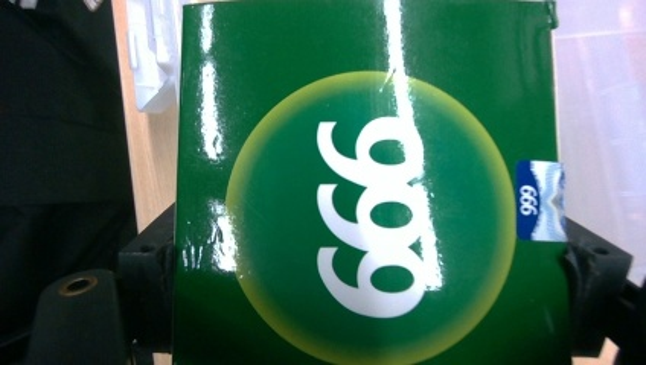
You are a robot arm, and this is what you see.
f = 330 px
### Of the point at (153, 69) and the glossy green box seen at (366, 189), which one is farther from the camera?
point at (153, 69)

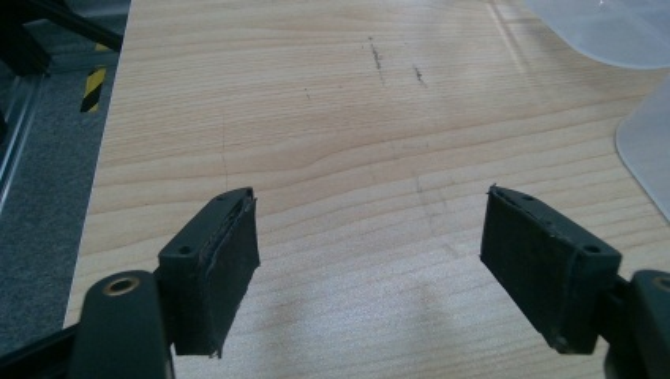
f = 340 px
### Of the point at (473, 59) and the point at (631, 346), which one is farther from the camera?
point at (473, 59)

